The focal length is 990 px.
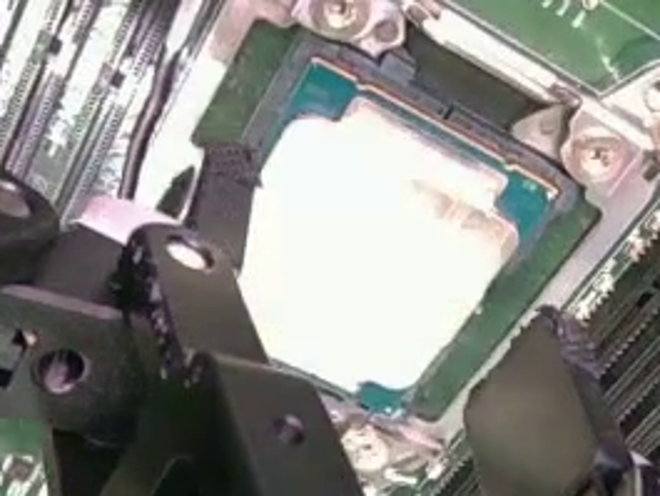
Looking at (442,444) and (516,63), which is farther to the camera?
(442,444)

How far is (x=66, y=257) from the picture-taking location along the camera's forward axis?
0.107 m

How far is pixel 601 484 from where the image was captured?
117 mm

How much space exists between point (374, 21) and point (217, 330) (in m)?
0.065

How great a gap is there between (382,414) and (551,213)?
0.049 meters

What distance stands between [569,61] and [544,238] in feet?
0.098

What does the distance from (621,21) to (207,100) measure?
64mm

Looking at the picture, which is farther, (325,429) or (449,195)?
(449,195)

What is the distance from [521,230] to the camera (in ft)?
0.534

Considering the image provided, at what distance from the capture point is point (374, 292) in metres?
0.167

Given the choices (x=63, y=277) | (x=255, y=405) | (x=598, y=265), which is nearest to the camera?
(x=255, y=405)

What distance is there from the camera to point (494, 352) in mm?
180

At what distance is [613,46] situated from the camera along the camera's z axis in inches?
6.09

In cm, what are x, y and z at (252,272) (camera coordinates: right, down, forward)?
(-1.3, 0.4, 16.5)

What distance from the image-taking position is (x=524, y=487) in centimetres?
12.9

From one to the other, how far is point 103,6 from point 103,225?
0.046 meters

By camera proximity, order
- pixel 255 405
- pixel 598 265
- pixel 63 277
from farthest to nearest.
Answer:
pixel 598 265 > pixel 63 277 > pixel 255 405

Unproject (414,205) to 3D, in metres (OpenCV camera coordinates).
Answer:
(0.013, -0.007, 0.160)

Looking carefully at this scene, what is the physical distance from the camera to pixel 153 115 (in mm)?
159

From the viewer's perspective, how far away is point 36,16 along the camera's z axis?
151mm

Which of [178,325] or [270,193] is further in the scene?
[270,193]

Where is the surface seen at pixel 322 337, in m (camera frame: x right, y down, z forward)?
(-0.001, 0.016, 0.172)
